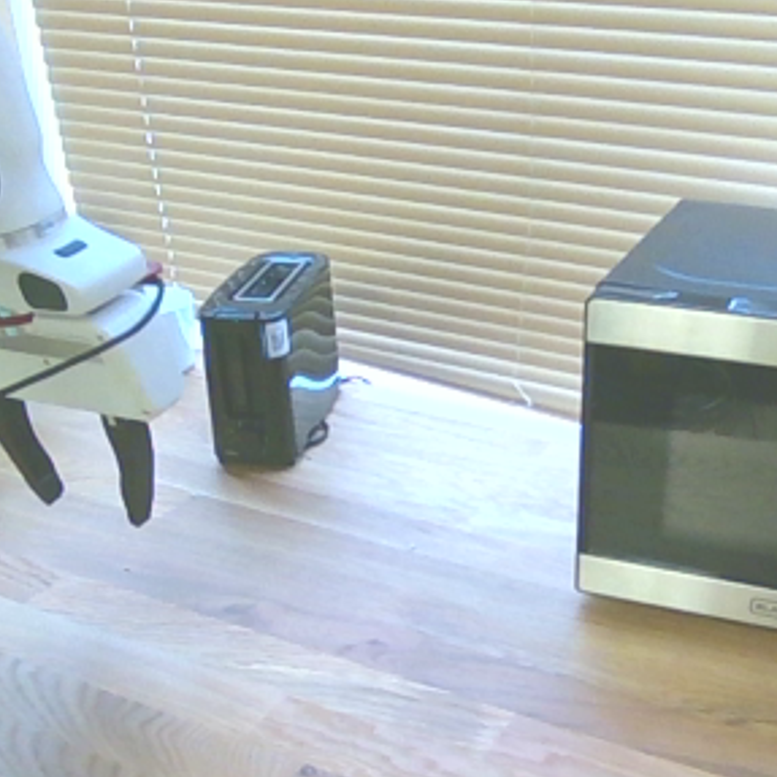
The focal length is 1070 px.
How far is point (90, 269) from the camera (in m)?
0.639
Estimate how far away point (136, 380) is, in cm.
66.4
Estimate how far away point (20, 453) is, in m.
0.769
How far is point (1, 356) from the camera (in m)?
0.706
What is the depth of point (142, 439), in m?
0.734
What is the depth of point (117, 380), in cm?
67.4
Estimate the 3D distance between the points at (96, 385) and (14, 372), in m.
0.069
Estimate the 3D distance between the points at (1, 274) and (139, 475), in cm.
16.3
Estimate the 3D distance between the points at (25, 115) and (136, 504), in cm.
25.9
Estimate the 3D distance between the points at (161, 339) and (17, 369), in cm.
10.9
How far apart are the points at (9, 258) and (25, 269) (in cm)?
1.1
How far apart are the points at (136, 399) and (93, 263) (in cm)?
8.5
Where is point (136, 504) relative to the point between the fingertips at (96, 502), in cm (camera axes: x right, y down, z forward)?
4.2, 0.3, -3.2
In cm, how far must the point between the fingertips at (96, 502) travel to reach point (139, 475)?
6.4
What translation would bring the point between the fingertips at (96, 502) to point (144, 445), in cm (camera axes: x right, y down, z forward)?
5.2, -3.8, -4.6
